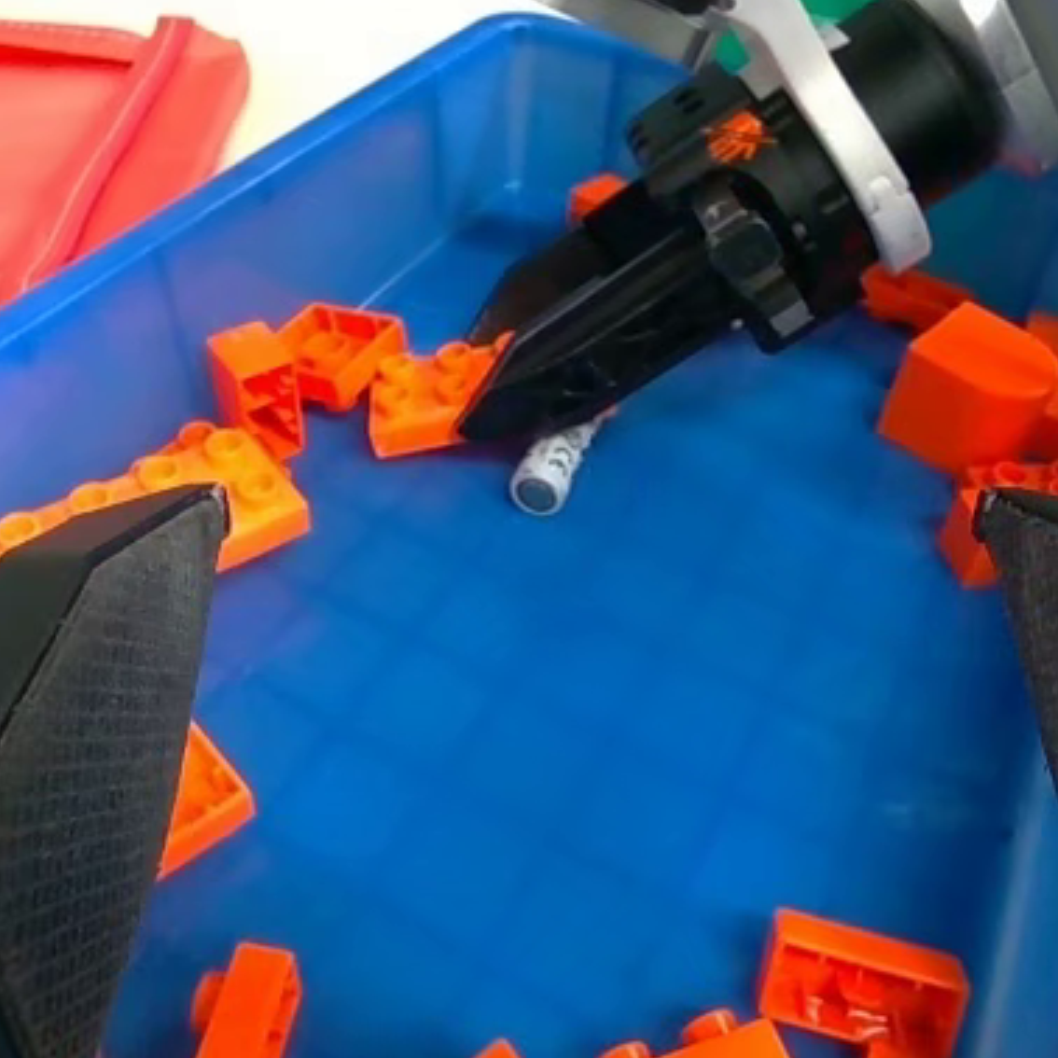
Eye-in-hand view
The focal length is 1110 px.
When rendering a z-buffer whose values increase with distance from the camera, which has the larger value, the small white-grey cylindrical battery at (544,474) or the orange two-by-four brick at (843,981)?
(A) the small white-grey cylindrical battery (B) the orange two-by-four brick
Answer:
A
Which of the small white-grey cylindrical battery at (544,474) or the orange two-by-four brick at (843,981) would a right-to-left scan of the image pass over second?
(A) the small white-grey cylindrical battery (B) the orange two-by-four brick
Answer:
A
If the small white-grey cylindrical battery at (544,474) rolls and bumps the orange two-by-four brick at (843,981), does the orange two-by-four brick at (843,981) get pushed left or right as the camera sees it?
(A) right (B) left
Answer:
A
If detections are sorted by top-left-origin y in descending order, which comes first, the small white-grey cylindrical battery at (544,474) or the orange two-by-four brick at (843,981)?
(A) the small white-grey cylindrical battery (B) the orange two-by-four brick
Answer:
B
